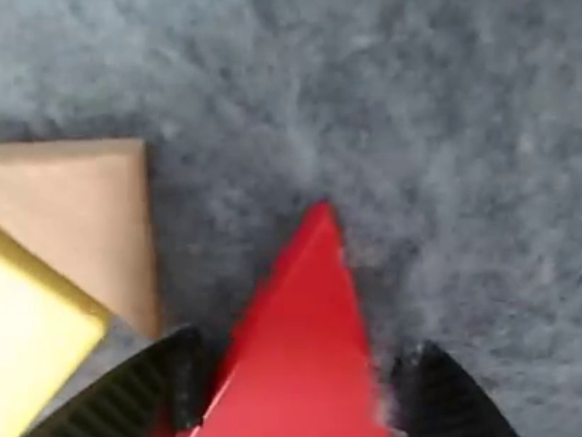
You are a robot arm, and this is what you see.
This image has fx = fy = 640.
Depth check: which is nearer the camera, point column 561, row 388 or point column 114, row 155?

Point column 114, row 155.

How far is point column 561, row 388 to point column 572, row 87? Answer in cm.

Approx. 5.6 cm.

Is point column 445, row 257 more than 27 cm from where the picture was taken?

No.

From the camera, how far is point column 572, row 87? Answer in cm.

Approx. 10.2 cm.

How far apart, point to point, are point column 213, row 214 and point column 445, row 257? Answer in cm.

Approx. 4.0 cm.

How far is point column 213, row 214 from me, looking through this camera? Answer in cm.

Approx. 10.7 cm.

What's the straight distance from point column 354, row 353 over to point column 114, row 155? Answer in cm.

Approx. 5.4 cm.

